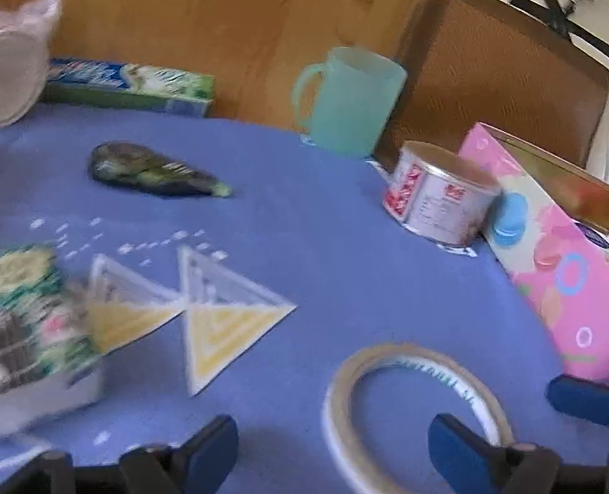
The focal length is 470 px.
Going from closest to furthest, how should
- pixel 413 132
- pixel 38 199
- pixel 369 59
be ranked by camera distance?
pixel 38 199 → pixel 369 59 → pixel 413 132

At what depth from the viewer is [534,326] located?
0.900 feet

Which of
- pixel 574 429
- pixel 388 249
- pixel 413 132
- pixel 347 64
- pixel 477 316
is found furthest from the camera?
pixel 413 132

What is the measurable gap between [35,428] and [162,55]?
16.78 inches

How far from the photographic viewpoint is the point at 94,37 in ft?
1.401

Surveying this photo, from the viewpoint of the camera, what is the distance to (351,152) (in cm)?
47.3

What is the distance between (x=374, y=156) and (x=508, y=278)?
22.2 cm

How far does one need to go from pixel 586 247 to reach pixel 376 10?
35.9 cm

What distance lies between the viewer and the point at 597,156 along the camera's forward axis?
657 mm

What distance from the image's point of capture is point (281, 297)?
0.762ft

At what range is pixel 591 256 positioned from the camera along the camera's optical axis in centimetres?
25.1

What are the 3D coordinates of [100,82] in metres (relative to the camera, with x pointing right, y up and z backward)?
(-0.190, 0.158, -0.388)

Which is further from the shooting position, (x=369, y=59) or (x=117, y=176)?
(x=369, y=59)

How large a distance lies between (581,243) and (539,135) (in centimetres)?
37.4

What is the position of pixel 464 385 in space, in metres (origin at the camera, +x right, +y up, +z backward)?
(0.077, -0.066, -0.208)

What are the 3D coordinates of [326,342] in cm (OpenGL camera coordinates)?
(1.0, -4.4, -21.4)

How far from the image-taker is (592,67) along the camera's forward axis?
534mm

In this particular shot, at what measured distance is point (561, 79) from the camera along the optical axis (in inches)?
20.85

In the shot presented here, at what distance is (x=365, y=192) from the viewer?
1.246 feet

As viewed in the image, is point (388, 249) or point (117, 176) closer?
point (117, 176)

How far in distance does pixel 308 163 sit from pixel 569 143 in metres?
0.431

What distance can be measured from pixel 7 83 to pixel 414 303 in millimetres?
351

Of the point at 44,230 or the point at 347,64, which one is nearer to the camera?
the point at 44,230
